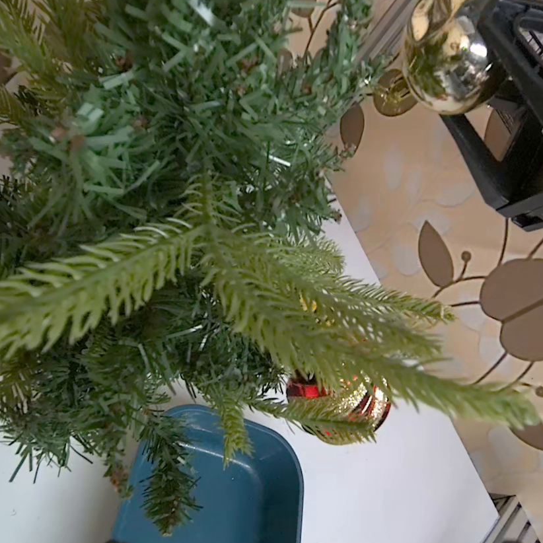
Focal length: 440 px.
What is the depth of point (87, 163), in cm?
11.4
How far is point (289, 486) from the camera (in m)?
0.440
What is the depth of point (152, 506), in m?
0.254
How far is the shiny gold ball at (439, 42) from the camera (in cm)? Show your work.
Actual size ≈ 4.2 cm
Edges: (404, 42), (485, 43)
Size in pixels = sqrt((485 - 404)^2 + (43 - 42)^2) = 81 px
Distance from the camera = focal length * actual size / size in pixels = 440 * 4.2 / 81 = 22.8 cm
